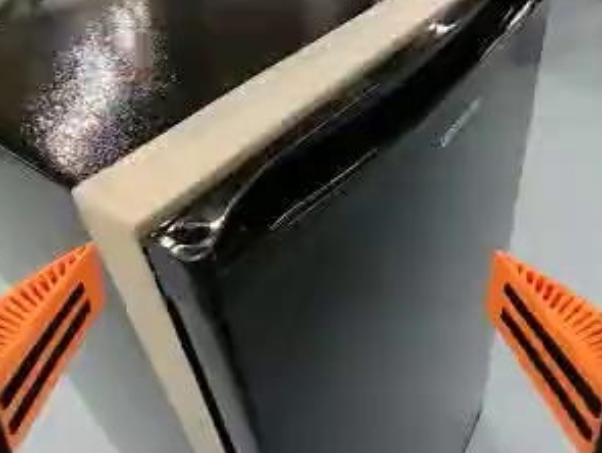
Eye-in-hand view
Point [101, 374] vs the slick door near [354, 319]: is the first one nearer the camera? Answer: nope
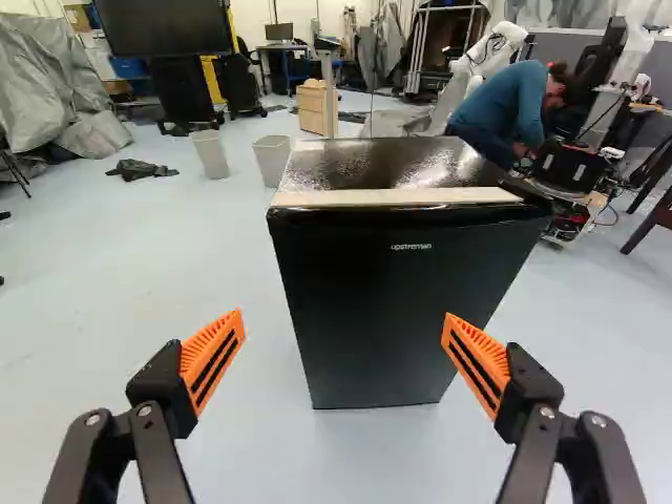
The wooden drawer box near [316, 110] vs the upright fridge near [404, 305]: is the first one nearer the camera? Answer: nope
